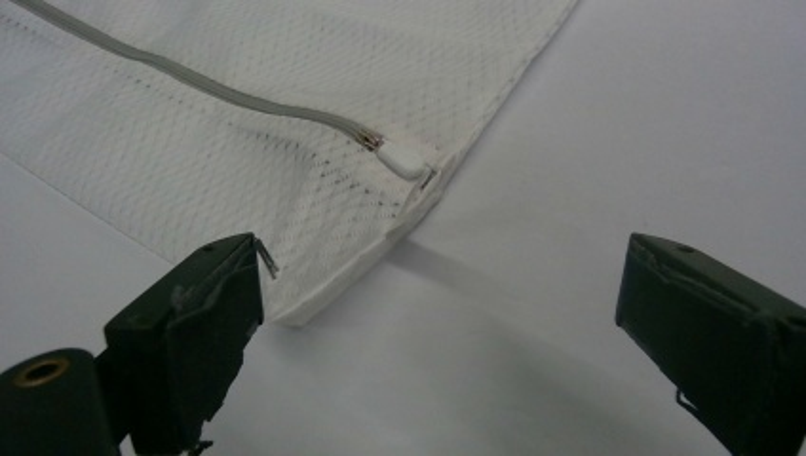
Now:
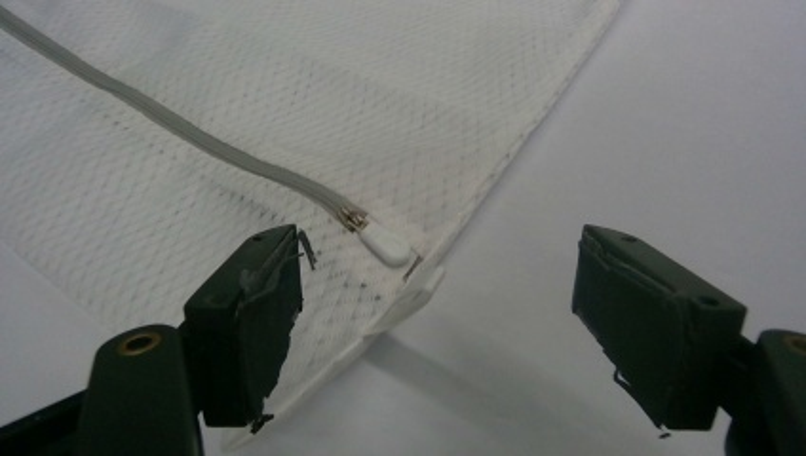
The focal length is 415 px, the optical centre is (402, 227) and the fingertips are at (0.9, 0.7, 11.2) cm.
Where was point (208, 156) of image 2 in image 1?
[233, 106]
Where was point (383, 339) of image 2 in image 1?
[402, 242]
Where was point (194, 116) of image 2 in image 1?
[218, 74]
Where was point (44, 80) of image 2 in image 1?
[81, 57]
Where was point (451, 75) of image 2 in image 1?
[455, 17]
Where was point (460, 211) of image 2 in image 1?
[470, 130]
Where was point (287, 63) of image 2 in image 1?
[300, 20]
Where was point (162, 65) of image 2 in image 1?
[185, 33]
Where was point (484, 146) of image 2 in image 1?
[489, 72]
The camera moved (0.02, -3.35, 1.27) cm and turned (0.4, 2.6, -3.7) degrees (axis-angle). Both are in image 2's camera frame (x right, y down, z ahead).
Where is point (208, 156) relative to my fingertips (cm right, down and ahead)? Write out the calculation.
Same point in image 1: (233, 106)
Lens distortion: small
With the camera's turn undone = (233, 106) rotated by (-0.4, -2.6, 3.7) degrees = (219, 95)
Parallax in y = 95 - 156 = -61 px
Pixels from centre = 95 - 227 = -132 px
Depth = (focal length * move down - pixels from centre * move ahead) / parallax = (415 * (-3.35) - (-132) * 1.27) / (-61) = (-1390.25 - (-167.64)) / (-61) = -1222.61 / (-61) = 20.0 cm
Right of the camera = (x - centre x) * depth / focal length = (208 - 402) * 20.0 / 415 = -9.3 cm
Down from the camera = (y - centre y) * depth / focal length = (156 - 227) * 20.0 / 415 = -3.4 cm
From the fingertips = (right, down, depth) - fingertips = (-9.3, -3.4, 20.0) - (0.9, 0.7, 11.2) = (-10.2, -4.1, 8.8) cm
Between the fingers? no
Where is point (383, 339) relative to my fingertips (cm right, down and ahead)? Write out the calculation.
Same point in image 1: (402, 242)
Lens distortion: small
With the camera's turn undone = (402, 242) rotated by (-0.4, -2.6, 3.7) degrees = (382, 244)
Parallax in y = 244 - 339 = -95 px
Pixels from centre = 244 - 227 = 17 px
Depth = (focal length * move down - pixels from centre * move ahead) / parallax = (415 * (-3.35) - 17 * 1.27) / (-95) = (-1390.25 - 21.59) / (-95) = -1411.84 / (-95) = 14.9 cm
Right of the camera = (x - centre x) * depth / focal length = (383 - 402) * 14.9 / 415 = -0.7 cm
Down from the camera = (y - centre y) * depth / focal length = (339 - 227) * 14.9 / 415 = 4.0 cm
From the fingertips = (right, down, depth) - fingertips = (-0.7, 4.0, 14.9) - (0.9, 0.7, 11.2) = (-1.6, 3.3, 3.7) cm
Between the fingers? no
